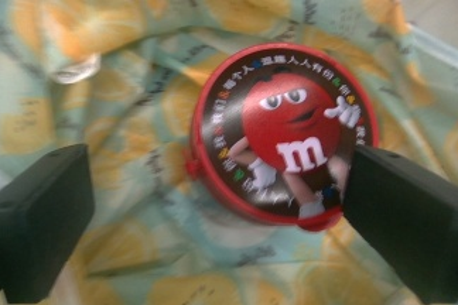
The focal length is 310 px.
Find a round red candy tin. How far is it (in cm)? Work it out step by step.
Location: (284, 116)
Edge pixels: (240, 212), (322, 52)
Apparent size = √((322 − 240)² + (212 − 52)²) = 180 px
True size ≈ 5.9 cm
Depth = focal length × true size / apparent size = 310 × 5.9 / 180 = 10.2 cm
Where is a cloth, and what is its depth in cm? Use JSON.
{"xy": [31, 88], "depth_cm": 11.5}
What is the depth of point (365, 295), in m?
0.148
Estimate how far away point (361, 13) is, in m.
0.146
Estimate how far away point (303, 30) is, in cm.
15.6
